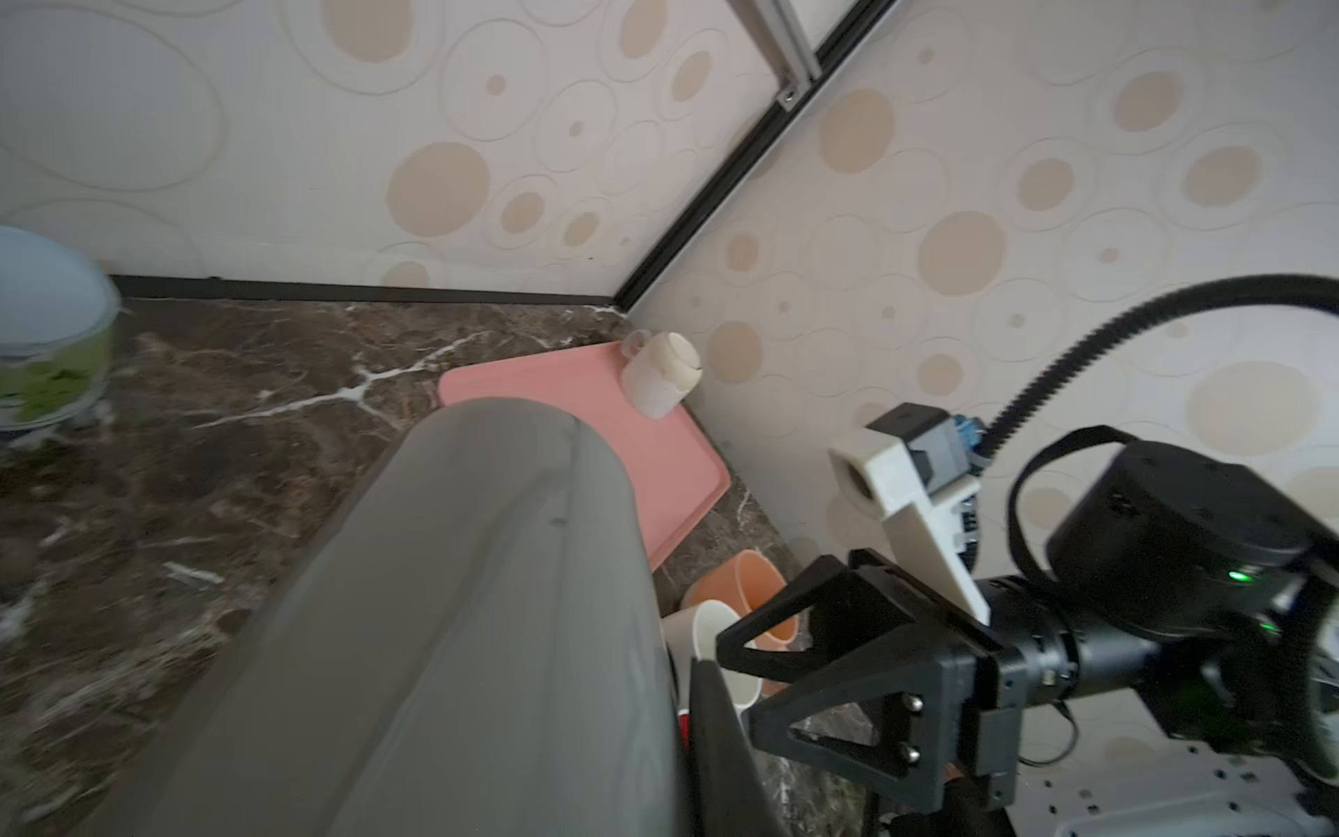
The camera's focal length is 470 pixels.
**How broad is the white cup at (662, 370), in cm? Digits only.**
11.3

**What's the z-distance of the white cup at (662, 370) from the camera, in cm? Digits only.**
63.4

**Say the depth of the pink tray. (Unit: cm) Digits only.**
65.0

